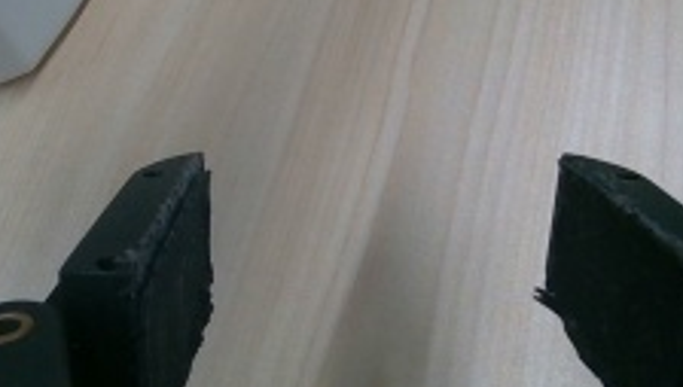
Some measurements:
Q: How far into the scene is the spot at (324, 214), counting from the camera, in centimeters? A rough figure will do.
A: Around 17 centimeters
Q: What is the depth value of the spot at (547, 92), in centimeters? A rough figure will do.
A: Around 18 centimeters
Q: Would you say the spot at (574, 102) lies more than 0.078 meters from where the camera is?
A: Yes
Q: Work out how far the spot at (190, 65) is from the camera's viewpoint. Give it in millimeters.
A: Around 180 millimeters
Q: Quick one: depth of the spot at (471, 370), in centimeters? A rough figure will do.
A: Around 16 centimeters
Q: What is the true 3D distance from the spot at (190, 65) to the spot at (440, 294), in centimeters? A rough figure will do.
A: Around 9 centimeters
